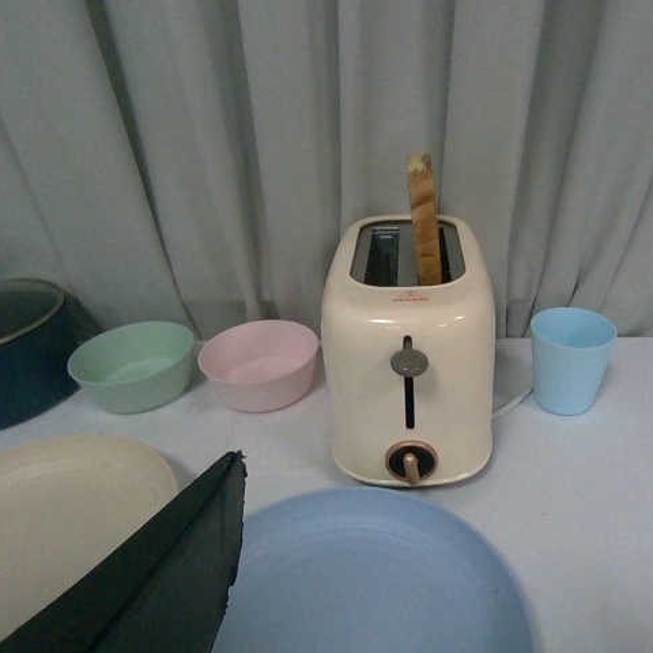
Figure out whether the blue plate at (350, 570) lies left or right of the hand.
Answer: Left.
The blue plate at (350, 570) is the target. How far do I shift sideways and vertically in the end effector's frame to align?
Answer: 4 centimeters left; 25 centimeters down.
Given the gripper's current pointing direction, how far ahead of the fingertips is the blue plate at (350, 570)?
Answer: 16 centimeters.
